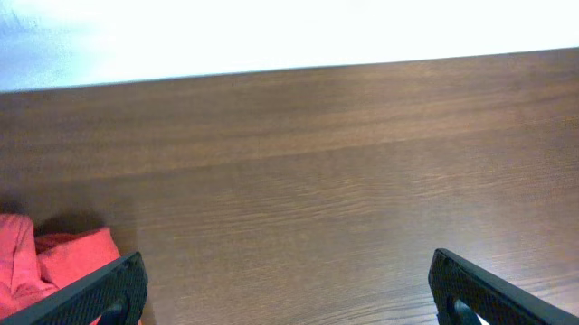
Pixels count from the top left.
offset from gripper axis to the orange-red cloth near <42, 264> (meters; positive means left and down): [0.284, 0.180]
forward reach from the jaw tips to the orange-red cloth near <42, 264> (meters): 0.177
